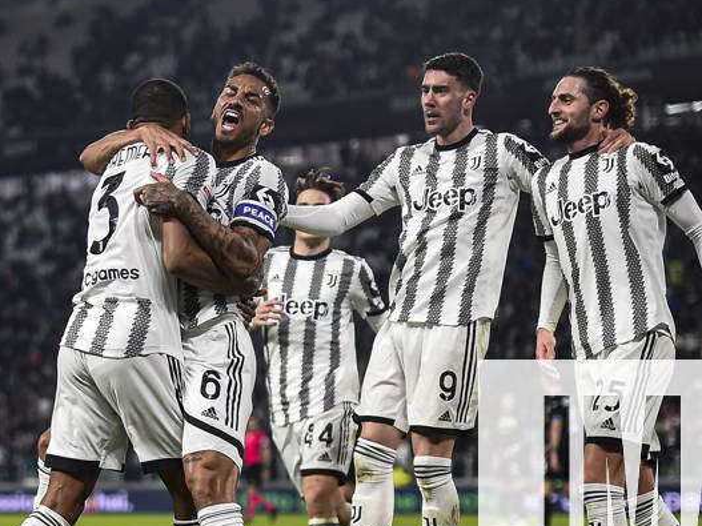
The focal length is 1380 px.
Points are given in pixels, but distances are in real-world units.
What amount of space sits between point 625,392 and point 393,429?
1.62 metres

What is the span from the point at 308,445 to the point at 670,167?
3175 mm

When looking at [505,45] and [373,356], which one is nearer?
[373,356]

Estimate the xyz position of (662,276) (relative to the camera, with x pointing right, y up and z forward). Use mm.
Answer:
(1434, -62, 6346)

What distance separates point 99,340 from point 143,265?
0.35 meters

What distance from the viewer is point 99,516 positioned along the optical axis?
88.7ft

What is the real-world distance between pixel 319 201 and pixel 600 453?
3234 millimetres

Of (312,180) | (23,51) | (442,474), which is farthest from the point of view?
(23,51)

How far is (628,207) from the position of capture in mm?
6270

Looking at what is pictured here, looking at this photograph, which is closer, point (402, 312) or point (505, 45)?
point (402, 312)

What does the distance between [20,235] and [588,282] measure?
36.9 m

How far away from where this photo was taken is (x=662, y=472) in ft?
78.0

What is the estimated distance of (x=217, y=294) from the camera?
5.65m

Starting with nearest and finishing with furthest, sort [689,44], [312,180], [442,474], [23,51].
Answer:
1. [442,474]
2. [312,180]
3. [689,44]
4. [23,51]

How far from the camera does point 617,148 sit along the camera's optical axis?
640 cm

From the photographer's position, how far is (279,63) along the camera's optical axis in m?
37.8

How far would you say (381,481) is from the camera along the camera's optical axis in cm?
741

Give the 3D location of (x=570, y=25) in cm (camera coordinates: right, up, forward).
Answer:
(521, 562, 3301)

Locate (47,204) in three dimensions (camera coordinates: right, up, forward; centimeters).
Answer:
(-916, 176, 4165)

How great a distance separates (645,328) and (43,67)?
38.0 m

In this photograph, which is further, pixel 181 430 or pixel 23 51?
pixel 23 51

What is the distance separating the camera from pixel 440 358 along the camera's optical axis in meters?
6.78

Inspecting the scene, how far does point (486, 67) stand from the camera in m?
33.1
